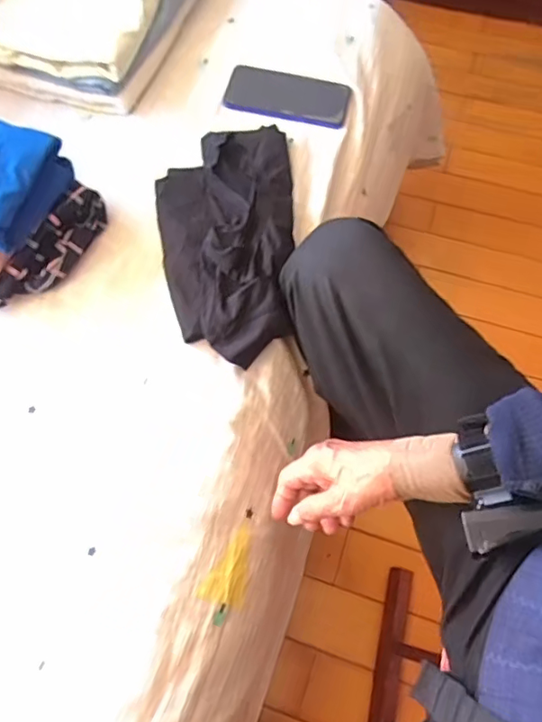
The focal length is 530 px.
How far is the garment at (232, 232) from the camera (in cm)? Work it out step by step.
Opposite edges: (221, 132), (242, 369)
Physical size ≈ 26.4 cm
Size in pixels = √((242 − 221)² + (369 − 132)²) = 238 px
Distance = focal length × physical size / size in pixels = 530 × 26.4 / 238 = 58.8 cm
